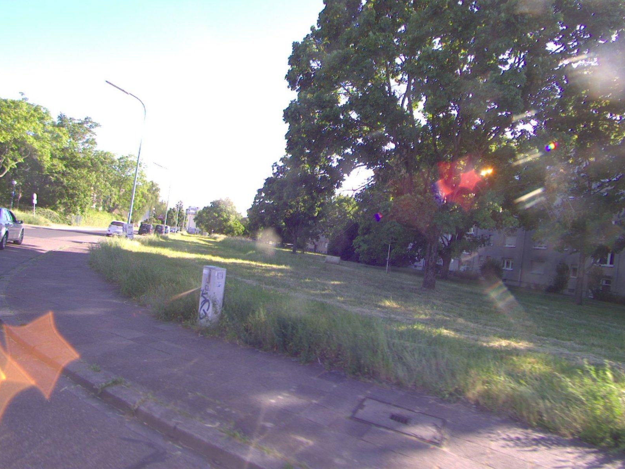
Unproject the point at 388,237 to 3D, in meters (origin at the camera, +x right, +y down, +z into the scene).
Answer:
(2.70, 0.09, 13.68)

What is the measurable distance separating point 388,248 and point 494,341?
31.4 m

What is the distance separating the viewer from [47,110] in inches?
1730

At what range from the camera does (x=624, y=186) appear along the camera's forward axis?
1884cm

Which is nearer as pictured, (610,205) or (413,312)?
(413,312)

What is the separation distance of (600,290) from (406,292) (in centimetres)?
2916

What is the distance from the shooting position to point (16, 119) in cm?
3694

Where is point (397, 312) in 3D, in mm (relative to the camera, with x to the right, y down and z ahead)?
(1902, 1677, 8607)

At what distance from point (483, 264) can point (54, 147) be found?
179ft

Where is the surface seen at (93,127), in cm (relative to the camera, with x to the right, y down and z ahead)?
(-2840, -1331, 5045)

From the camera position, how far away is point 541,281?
4211 centimetres

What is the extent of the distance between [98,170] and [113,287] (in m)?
47.4

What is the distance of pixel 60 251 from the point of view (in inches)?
613

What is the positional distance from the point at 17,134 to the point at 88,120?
1553 cm

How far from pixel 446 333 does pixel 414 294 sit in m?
8.26

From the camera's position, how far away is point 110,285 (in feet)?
28.5

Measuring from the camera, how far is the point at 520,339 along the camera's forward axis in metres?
7.31

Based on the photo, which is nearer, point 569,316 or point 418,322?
point 418,322

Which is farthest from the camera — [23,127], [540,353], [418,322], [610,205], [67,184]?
[67,184]

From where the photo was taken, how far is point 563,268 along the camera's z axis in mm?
36943

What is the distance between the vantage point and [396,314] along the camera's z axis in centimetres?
825

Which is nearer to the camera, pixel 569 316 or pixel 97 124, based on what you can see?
pixel 569 316

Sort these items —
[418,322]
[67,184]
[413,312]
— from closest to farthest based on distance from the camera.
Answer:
[418,322], [413,312], [67,184]
